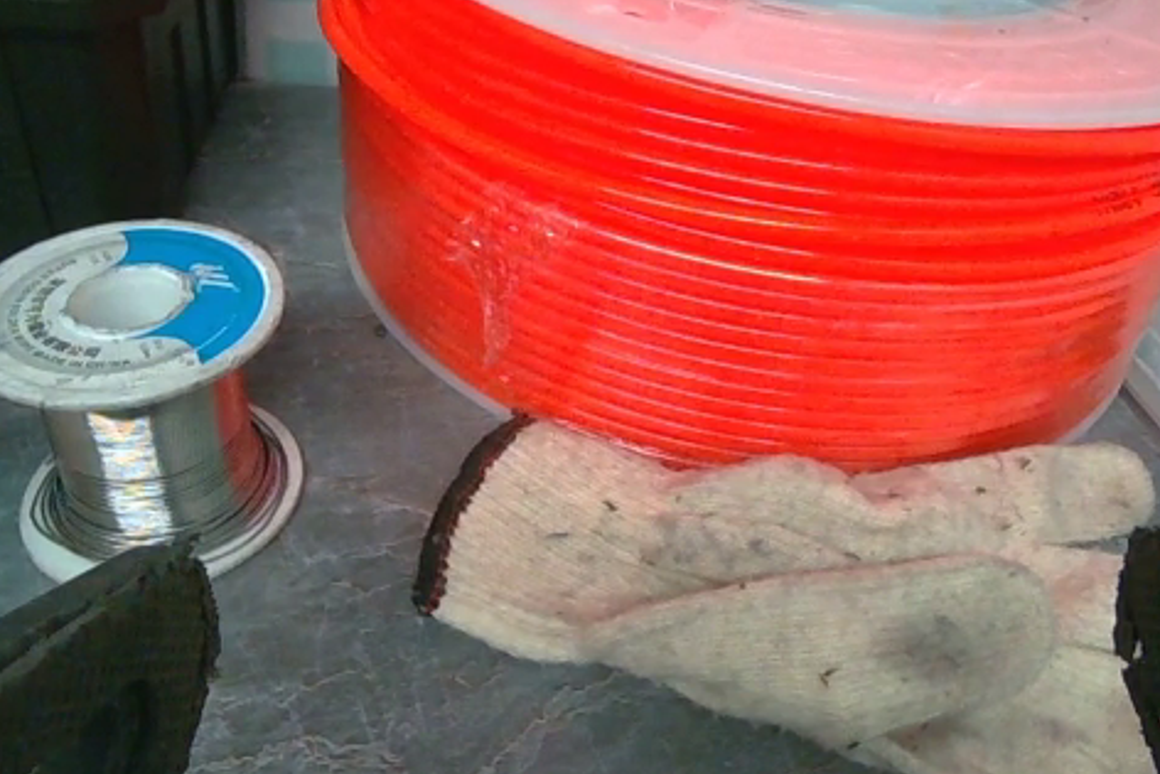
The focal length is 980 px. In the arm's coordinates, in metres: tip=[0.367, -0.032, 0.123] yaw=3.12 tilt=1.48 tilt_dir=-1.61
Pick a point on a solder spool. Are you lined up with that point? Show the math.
Solder spool: pixel (121, 328)
Spot straight below the gripper: below the picture
Gap right in the picture ≈ -0.104 m
Gap up in the picture ≈ 0.105 m
Picture right, in the arm's axes = (cos(yaw), sin(yaw)) = (cos(3.12), sin(3.12)) = (-1.000, 0.022)
Picture up, in the arm's axes = (-sin(yaw), cos(yaw)) = (-0.022, -1.000)
Move = gap right * picture right + gap up * picture up = -0.104 * (-1.000, 0.022) + 0.105 * (-0.022, -1.000) = (0.102, -0.107) m
Target = tip + move = (0.367, -0.032) + (0.102, -0.107) = (0.469, -0.139) m
Distance to move = sqrt(0.102^2 + (-0.107)^2) = 0.148 m
Lined up (within 0.02 m)? 0.148 >= 0.02, so no
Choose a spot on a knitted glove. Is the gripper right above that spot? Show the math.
Knitted glove: pixel (900, 617)
Spot straight below the gripper: below the picture
Gap right in the picture ≈ 0.070 m
Gap up in the picture ≈ 0.079 m
Picture right, in the arm's axes = (cos(yaw), sin(yaw)) = (cos(3.12), sin(3.12)) = (-1.000, 0.022)
Picture up, in the arm's axes = (-sin(yaw), cos(yaw)) = (-0.022, -1.000)
Move = gap right * picture right + gap up * picture up = 0.070 * (-1.000, 0.022) + 0.079 * (-0.022, -1.000) = (-0.072, -0.077) m
Target = tip + move = (0.367, -0.032) + (-0.072, -0.077) = (0.295, -0.109) m
Distance to move = sqrt((-0.072)^2 + (-0.077)^2) = 0.105 m
Lined up (within 0.02 m)? 0.105 >= 0.02, so no
